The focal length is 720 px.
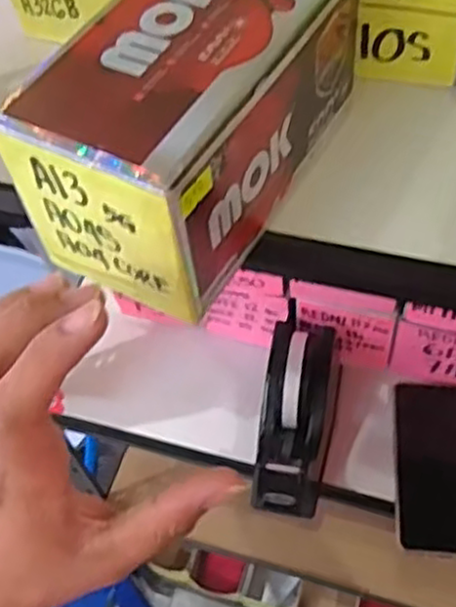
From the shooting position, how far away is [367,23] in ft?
1.368

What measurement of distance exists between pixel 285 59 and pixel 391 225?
10.6 centimetres

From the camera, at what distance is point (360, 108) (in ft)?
1.380

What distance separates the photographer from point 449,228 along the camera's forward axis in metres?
0.373

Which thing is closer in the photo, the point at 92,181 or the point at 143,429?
the point at 92,181

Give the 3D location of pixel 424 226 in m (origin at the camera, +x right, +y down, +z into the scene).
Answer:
(0.101, -0.040, 0.375)

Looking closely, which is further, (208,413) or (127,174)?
(208,413)

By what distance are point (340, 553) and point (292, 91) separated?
80.4cm

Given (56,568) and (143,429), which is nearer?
(56,568)

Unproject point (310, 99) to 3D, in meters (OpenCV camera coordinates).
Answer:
(0.041, -0.102, 0.362)

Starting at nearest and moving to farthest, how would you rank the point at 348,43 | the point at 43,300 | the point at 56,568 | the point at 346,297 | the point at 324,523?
the point at 43,300
the point at 56,568
the point at 348,43
the point at 346,297
the point at 324,523

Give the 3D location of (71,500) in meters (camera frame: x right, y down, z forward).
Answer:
(-0.064, 0.081, 0.297)

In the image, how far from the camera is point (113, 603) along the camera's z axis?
139.4cm

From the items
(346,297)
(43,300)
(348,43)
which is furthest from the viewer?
(346,297)

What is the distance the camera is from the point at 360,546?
0.985 meters

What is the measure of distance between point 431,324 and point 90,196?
40.8cm

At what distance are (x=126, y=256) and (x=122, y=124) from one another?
6.1 cm

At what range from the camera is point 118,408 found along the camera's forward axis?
738mm

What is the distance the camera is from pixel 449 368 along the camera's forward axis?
681 millimetres

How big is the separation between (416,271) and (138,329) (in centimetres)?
46.5

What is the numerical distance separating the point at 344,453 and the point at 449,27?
0.404 metres

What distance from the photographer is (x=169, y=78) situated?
0.313 m

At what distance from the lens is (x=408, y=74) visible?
432 millimetres
